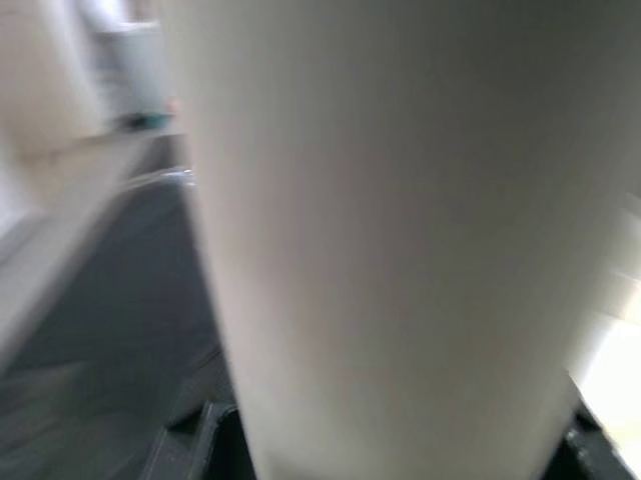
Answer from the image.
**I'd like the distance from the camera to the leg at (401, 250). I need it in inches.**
Relative to the camera, the leg at (401, 250) sits at a depth of 1.9 inches.

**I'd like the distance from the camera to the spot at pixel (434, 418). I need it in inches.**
Relative to the camera, the spot at pixel (434, 418) sits at a depth of 2.4 inches.

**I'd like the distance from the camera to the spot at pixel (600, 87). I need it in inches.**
Relative to the camera, the spot at pixel (600, 87) sits at a depth of 1.6 inches.

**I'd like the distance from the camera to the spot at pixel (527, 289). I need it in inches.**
Relative to the camera, the spot at pixel (527, 289) sits at a depth of 2.0 inches.

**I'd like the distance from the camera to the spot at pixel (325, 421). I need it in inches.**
Relative to the camera, the spot at pixel (325, 421) sits at a depth of 2.5 inches.

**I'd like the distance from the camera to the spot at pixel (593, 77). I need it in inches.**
Relative to the camera, the spot at pixel (593, 77) sits at a depth of 1.6 inches.

